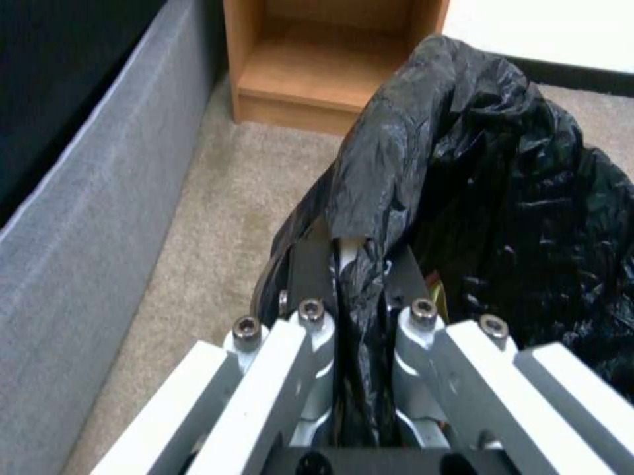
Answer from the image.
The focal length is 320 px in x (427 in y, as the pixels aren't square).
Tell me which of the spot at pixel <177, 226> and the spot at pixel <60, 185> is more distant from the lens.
The spot at pixel <177, 226>.

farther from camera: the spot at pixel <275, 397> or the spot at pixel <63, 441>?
The spot at pixel <63, 441>.

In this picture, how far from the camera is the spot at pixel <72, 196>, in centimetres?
32.6 centimetres.

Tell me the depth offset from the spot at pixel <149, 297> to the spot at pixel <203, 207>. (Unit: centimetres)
10.0 centimetres.

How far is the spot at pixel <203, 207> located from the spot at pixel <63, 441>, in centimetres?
31.4 centimetres.

